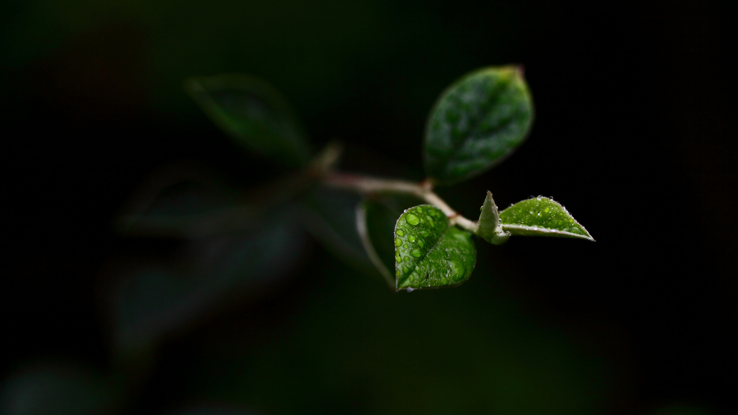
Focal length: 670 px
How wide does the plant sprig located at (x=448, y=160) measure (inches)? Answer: The plant sprig located at (x=448, y=160): about 1.2 inches.
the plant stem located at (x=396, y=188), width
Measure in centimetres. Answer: 0.2 centimetres or so.
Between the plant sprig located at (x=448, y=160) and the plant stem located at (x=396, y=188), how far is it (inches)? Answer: 0.4 inches or so.
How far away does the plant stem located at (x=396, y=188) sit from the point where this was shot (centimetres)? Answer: 9.5 centimetres, roughly.
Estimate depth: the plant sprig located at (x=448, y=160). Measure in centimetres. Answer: 9.8 centimetres or so.
